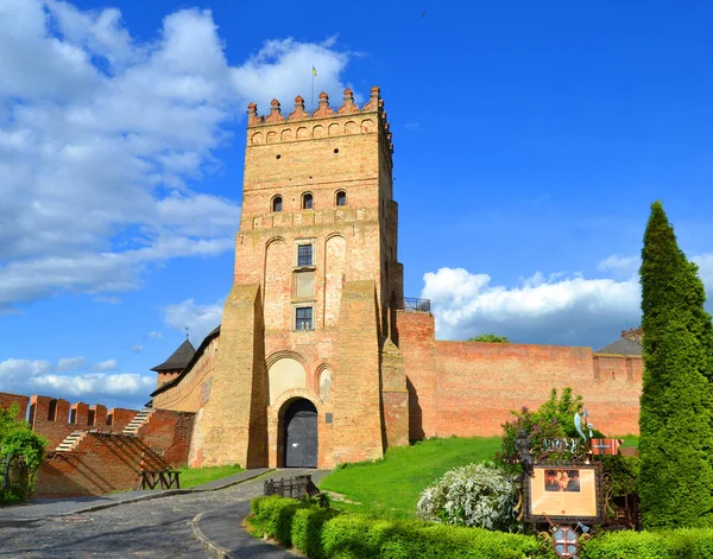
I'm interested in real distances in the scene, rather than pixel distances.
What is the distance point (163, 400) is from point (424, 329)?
18859 mm

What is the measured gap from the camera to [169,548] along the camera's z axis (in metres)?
12.3

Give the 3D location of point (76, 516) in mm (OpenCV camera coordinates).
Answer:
(-6859, 5825, 16547)

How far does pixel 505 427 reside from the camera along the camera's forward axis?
1886cm

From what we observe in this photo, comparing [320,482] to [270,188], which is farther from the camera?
[270,188]

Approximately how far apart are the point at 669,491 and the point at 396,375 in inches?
712

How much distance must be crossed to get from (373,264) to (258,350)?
6693mm

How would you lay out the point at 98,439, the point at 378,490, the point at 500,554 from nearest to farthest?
the point at 500,554 → the point at 378,490 → the point at 98,439

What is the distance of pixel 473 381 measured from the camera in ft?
107

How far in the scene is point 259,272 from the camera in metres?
32.9

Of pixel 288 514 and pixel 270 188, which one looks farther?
pixel 270 188

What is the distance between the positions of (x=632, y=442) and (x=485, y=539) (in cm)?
2340

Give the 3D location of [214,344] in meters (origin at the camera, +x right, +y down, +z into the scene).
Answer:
(-7.11, 3.27, 33.81)

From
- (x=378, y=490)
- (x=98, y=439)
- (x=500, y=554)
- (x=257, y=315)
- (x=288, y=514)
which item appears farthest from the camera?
(x=257, y=315)

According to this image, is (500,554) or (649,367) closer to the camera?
(500,554)

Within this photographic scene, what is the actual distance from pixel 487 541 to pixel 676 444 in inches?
199

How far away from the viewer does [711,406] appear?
12328 millimetres

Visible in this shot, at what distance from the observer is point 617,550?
927cm

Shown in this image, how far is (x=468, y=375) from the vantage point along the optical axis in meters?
32.6

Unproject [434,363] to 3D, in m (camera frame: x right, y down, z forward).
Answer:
(3.75, 4.07, 32.53)

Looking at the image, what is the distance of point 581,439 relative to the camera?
13.8 m

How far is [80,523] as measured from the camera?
600 inches

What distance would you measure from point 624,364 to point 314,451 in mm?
16326
